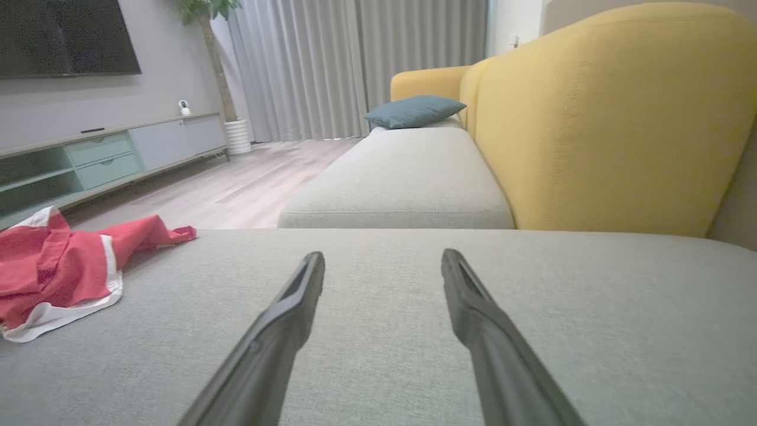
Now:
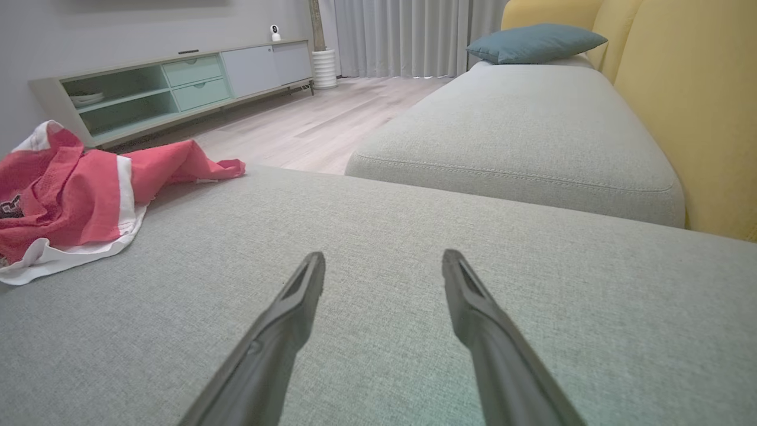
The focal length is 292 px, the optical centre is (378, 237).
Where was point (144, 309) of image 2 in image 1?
[158, 328]
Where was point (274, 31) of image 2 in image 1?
[183, 105]
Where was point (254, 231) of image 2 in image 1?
[223, 271]
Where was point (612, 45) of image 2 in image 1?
[470, 109]
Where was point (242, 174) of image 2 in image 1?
[195, 237]
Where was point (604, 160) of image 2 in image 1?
[456, 195]
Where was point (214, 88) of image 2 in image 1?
[123, 164]
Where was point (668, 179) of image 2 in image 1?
[495, 201]
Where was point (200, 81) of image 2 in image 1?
[108, 158]
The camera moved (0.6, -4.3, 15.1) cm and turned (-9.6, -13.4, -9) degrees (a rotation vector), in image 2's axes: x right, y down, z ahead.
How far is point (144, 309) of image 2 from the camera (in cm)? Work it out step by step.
Same point in image 1: (158, 328)
Lens distortion: small
Corrected for the turn = (158, 328) rotated by (9.6, 13.4, 9) degrees = (248, 244)
Parallax in x = 248 − 144 = 104 px
Pixels from centre = 248 − 378 = -130 px
Depth = (focal length × move right − pixels from centre × move ahead) ÷ parallax = (292 × 0.6 − (-130) × 15.1) ÷ 104 = (175.2 − (-1963)) ÷ 104 = 2138.2 ÷ 104 = 20.6 cm
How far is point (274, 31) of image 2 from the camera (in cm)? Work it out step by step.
Same point in image 1: (183, 105)
Lens distortion: small
Corrected for the turn = (183, 105) rotated by (9.6, 13.4, 9) degrees = (281, 36)
Parallax in x = 281 − 274 = 7 px, too small to triangulate
Depth by eye ≈ 270.4 cm
